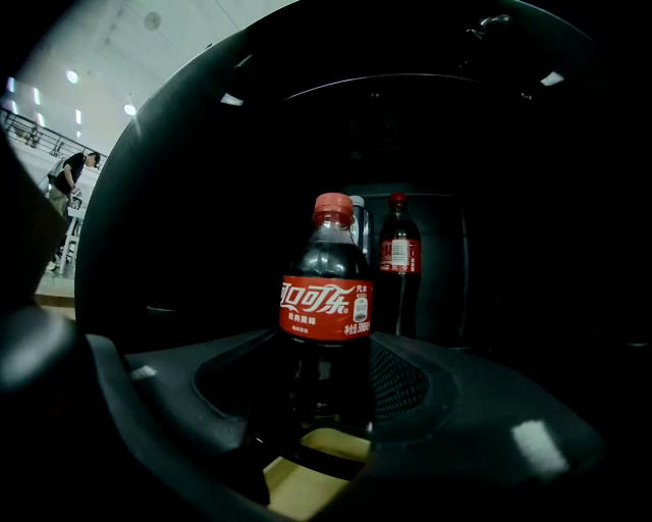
How far into the scene is the soda bottle at (327, 307), counting from the camera in centimetres?
Answer: 7.9cm
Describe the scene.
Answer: A wide-angle view looks into a dark, glossy black enclosure holding bottles of dark liquid with red caps and red labels. One bottle stands close to the camera, with another further back. At the left, a person in a dark top leans forward in a bright room with ceiling lights.
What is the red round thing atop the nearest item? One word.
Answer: Cap
Range to the spot at (382, 248) in centimetres?
Answer: 22.4cm
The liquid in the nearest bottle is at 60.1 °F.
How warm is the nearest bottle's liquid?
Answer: The liquid in the nearest bottle is at 60.1 °F.
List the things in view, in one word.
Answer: Bottles, person, lights, railing
